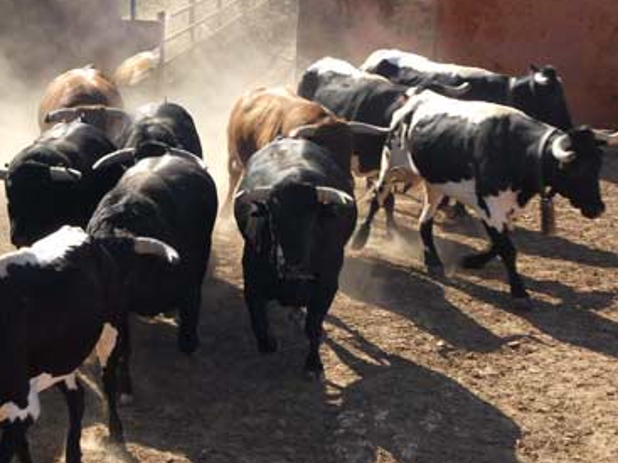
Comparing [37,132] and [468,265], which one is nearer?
[468,265]

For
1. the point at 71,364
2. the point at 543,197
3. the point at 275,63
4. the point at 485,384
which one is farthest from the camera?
the point at 275,63

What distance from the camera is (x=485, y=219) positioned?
34.8 feet

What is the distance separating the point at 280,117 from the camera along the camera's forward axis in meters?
11.3

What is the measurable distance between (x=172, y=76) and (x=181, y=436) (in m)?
9.74

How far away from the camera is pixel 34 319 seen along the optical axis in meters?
6.67

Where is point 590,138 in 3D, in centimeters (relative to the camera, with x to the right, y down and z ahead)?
(203, -67, 1020)

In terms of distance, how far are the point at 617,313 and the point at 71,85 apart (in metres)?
5.16

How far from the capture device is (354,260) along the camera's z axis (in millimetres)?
11384

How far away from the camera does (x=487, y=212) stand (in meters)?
10.6

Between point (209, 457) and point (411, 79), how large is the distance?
268 inches

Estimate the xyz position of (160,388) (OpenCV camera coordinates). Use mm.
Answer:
(-895, 946, 8443)

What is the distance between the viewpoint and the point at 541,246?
11826 millimetres

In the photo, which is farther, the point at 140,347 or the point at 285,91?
the point at 285,91

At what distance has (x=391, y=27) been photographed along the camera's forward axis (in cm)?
1635

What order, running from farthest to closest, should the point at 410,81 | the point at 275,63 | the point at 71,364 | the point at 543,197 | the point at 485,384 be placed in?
1. the point at 275,63
2. the point at 410,81
3. the point at 543,197
4. the point at 485,384
5. the point at 71,364

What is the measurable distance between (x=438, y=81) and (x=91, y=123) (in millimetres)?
3583

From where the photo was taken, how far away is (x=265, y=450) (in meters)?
7.63

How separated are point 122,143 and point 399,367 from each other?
290cm

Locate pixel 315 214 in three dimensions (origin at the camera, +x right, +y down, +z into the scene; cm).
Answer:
(4, -11, 874)

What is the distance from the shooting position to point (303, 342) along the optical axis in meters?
9.39

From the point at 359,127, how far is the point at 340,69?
180 cm

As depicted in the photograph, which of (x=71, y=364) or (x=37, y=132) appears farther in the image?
(x=37, y=132)
